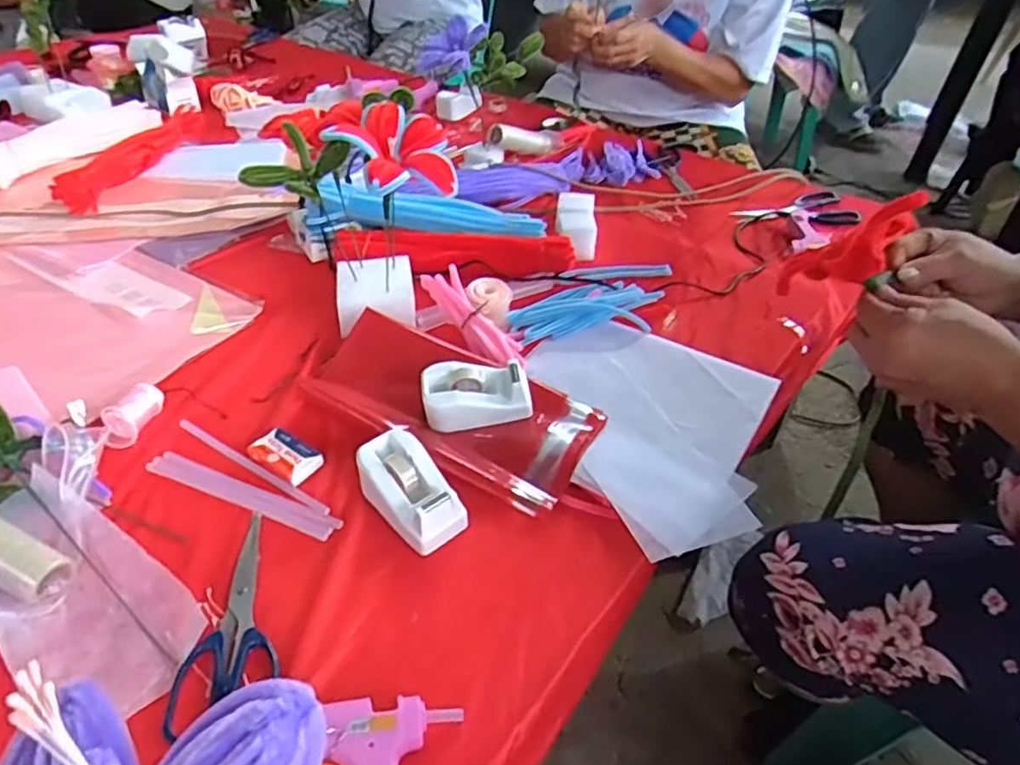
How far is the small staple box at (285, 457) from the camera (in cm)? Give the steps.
Edges: (259, 438), (314, 473)
True size ≈ 6.0 cm
Size in the image = sqrt((314 - 259)^2 + (473 - 438)^2) = 65 px
Focal length ≈ 650 px
Distance = focal length * true size / size in the image = 650 * 6.0 / 65 = 60.0 cm
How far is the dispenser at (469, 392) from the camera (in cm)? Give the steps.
Edges: (421, 402), (529, 383)
True size ≈ 10.4 cm
Size in the image = sqrt((529 - 421)^2 + (402 - 383)^2) = 110 px
Distance = focal length * true size / size in the image = 650 * 10.4 / 110 = 61.5 cm
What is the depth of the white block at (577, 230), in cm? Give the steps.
Edges: (578, 192), (578, 261)
True size ≈ 9.3 cm
Size in the image = 261 - 192 = 69 px
Distance = focal length * true size / size in the image = 650 * 9.3 / 69 = 87.6 cm
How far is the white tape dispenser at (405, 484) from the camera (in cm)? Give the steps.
Edges: (371, 439), (445, 544)
True size ≈ 10.8 cm
Size in the image = sqrt((445 - 371)^2 + (544 - 439)^2) = 128 px
Distance = focal length * true size / size in the image = 650 * 10.8 / 128 = 54.8 cm
